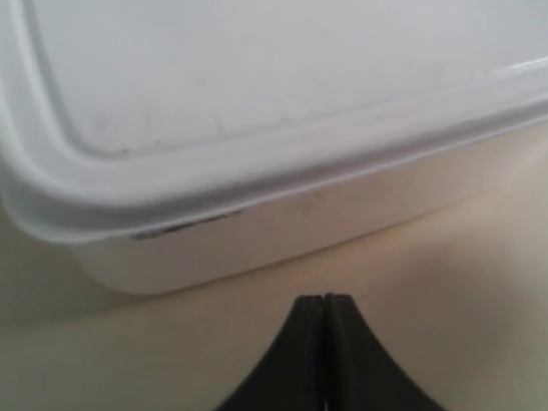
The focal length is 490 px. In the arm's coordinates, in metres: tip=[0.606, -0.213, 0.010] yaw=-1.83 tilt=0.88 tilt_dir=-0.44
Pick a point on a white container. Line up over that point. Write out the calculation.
White container: at (203, 131)
Spot straight below the gripper: (297, 362)
Error right in the image: about -0.034 m
Error up in the image: about 0.038 m
Image right, in the arm's axes = (cos(yaw), sin(yaw)) = (cos(-1.83), sin(-1.83)) = (-0.256, -0.967)
Image up, in the arm's axes = (-sin(yaw), cos(yaw)) = (0.967, -0.256)
Move = error right * image right + error up * image up = -0.034 * (-0.256, -0.967) + 0.038 * (0.967, -0.256) = (0.045, 0.023) m
Goal = tip + move = (0.606, -0.213) + (0.045, 0.023) = (0.651, -0.190) m
Distance to move = sqrt(0.045^2 + 0.023^2) = 0.051 m
Already lined up (within 0.02 m)? 0.051 >= 0.02, so no
